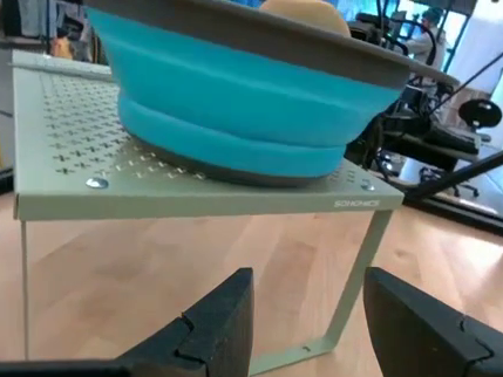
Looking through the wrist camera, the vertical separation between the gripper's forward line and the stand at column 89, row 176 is 1.3 centimeters up.
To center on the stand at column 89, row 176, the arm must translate left.
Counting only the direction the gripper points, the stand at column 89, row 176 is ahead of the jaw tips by 7.1 centimeters.
